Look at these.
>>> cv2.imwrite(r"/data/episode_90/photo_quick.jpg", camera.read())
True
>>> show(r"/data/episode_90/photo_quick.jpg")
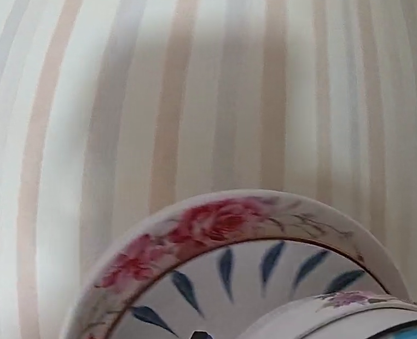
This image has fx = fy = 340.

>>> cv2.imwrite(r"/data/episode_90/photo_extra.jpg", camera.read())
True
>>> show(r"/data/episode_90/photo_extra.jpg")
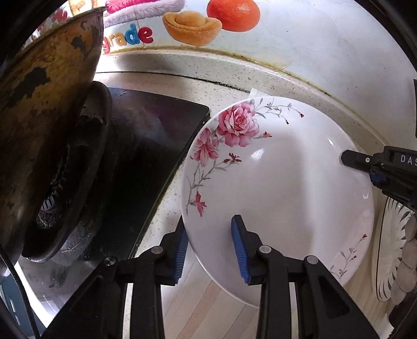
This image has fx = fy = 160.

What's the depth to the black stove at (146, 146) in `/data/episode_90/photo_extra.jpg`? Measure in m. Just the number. 0.160
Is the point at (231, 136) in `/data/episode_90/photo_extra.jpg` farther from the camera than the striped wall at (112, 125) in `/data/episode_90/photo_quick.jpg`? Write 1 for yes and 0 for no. 0
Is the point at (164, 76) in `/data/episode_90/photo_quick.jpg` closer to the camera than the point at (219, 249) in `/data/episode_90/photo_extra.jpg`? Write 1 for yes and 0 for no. 0
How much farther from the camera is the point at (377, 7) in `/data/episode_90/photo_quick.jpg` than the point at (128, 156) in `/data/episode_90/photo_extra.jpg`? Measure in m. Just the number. 0.077
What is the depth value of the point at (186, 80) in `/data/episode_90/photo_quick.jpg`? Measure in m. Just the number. 0.186
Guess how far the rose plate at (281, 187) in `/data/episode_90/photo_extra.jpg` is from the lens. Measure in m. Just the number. 0.155
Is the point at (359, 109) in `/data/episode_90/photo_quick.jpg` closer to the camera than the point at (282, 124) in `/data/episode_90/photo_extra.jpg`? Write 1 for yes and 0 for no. 0
